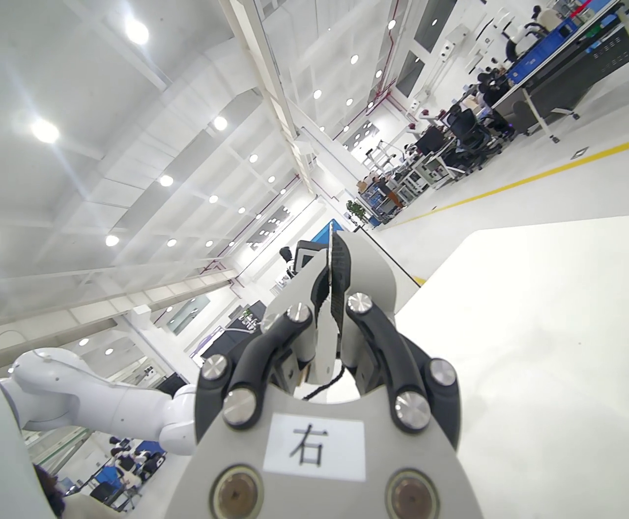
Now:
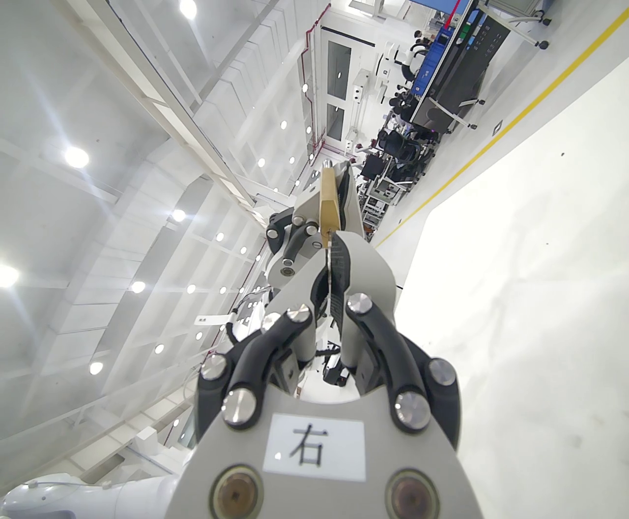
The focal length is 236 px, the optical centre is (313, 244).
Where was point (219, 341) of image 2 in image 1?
[226, 254]
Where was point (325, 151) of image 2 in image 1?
[387, 103]
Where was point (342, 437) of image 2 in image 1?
on the gripper
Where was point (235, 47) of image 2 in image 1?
out of view
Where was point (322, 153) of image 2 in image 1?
[383, 104]
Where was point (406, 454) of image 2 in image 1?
on the gripper
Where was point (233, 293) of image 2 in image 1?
[250, 216]
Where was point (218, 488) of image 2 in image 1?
on the gripper
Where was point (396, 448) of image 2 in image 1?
on the gripper
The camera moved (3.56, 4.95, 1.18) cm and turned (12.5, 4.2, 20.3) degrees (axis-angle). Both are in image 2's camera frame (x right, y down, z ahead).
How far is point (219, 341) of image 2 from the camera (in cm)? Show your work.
In image 1: (226, 254)
Lens distortion: small
With the camera's turn undone = (226, 254) rotated by (-12.5, -4.2, -20.3) degrees = (220, 343)
Parallax in y = 343 − 341 = 2 px, too small to triangulate
Depth by eye ≈ 692.9 cm
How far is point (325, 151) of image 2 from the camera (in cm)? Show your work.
In image 1: (387, 103)
Lens distortion: small
With the camera's turn undone = (387, 103) rotated by (-12.5, -4.2, -20.3) degrees = (323, 155)
Parallax in y = 155 − 151 = 4 px, too small to triangulate
Depth by eye ≈ 764.9 cm
